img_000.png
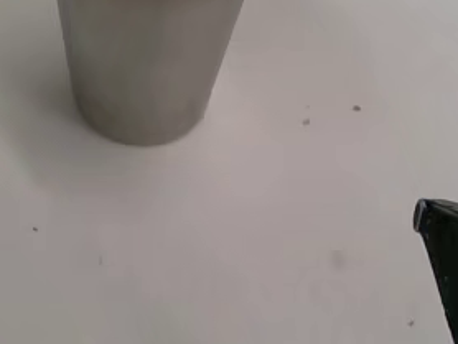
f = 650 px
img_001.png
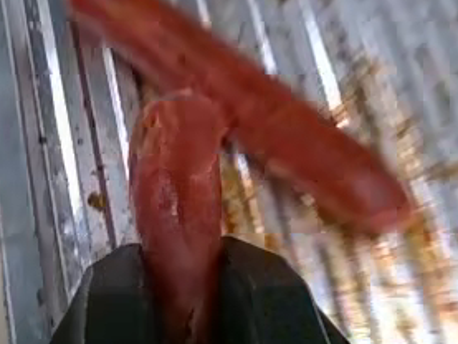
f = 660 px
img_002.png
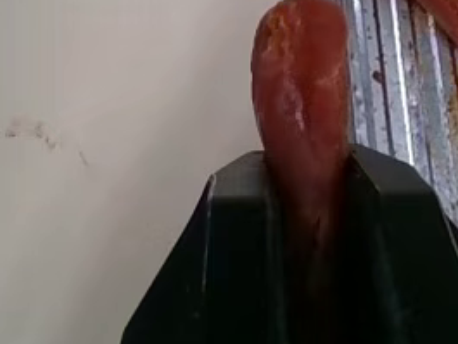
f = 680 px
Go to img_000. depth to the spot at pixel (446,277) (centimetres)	9.9
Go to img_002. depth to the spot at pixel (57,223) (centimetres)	25.6
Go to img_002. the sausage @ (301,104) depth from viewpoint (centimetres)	8.7
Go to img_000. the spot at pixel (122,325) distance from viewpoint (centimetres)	18.7
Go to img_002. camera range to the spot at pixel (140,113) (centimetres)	25.9
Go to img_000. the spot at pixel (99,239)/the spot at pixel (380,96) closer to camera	spot at pixel (99,239)
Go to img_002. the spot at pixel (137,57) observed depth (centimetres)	26.3
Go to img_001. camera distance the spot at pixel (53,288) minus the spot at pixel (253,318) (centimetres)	6.3
